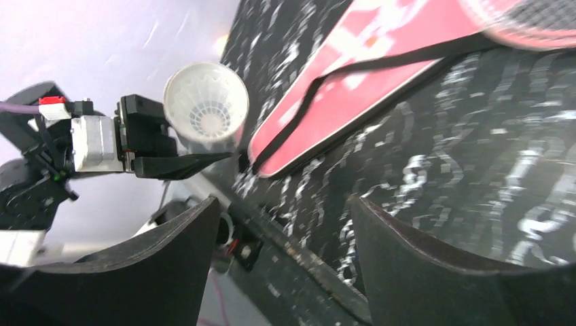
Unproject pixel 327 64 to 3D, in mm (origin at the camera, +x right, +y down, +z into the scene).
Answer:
(63, -162, 466)

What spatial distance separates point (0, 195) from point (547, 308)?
1.460ft

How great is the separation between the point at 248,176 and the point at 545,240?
1.477 ft

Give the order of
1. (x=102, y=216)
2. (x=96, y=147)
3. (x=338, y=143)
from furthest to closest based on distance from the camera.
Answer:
(x=102, y=216) → (x=338, y=143) → (x=96, y=147)

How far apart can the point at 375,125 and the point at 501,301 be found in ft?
1.251

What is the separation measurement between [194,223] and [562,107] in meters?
0.353

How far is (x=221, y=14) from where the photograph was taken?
0.727m

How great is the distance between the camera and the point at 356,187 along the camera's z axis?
42.1cm

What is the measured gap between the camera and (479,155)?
32.2cm

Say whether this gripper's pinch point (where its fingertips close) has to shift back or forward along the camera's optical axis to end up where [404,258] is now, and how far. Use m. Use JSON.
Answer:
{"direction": "back", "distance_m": 0.065}

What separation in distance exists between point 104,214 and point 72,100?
0.981 feet

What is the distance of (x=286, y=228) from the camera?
1.647 ft

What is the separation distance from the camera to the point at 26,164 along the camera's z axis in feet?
1.130

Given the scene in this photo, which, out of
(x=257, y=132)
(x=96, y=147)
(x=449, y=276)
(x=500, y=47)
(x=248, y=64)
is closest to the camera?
(x=449, y=276)

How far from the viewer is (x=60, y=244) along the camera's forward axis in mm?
703

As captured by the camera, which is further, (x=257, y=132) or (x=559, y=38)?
(x=257, y=132)

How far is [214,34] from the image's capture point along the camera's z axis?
740 millimetres

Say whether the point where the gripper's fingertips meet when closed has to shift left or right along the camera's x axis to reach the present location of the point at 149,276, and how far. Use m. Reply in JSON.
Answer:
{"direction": "left", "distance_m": 0.035}

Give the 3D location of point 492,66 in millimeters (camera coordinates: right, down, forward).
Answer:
(227, -111, 324)

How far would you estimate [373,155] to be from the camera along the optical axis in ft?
1.342

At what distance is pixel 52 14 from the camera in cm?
53.1

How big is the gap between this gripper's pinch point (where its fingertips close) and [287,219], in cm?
36.1

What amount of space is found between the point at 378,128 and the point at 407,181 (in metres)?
0.085

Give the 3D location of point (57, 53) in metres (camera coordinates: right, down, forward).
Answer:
(-0.445, -0.216, 0.558)

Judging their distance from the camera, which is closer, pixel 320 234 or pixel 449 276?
pixel 449 276

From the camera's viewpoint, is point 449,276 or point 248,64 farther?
point 248,64

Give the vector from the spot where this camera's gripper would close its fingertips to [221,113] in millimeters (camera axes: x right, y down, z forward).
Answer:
(-53, -62, 89)
